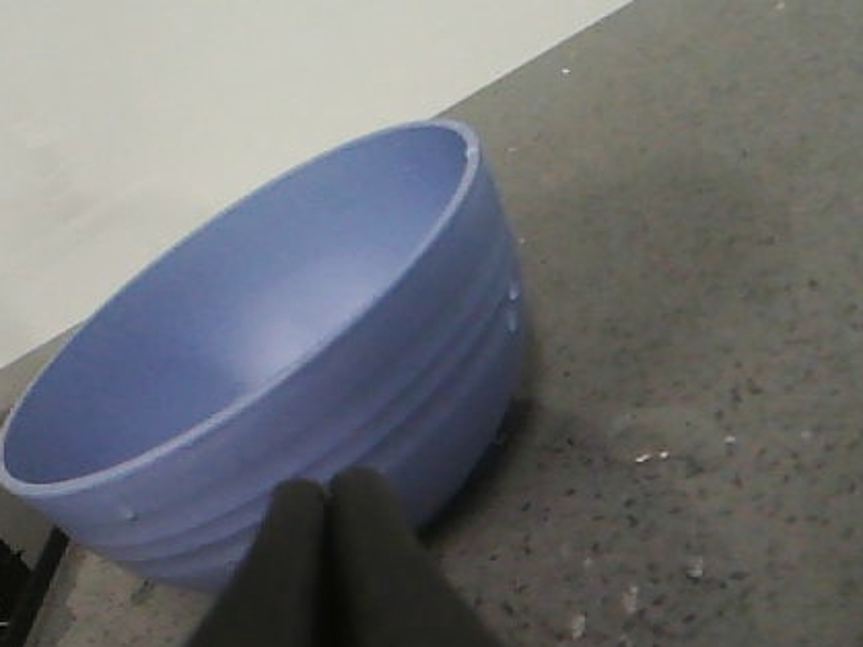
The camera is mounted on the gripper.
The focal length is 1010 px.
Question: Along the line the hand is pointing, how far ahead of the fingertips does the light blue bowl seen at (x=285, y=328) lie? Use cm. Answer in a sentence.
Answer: The along-axis distance from the fingertips to the light blue bowl seen at (x=285, y=328) works out to 20.5 cm.

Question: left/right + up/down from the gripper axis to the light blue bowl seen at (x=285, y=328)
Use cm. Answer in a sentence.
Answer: It's 1.3 cm to the left and 6.2 cm down in the gripper's frame.

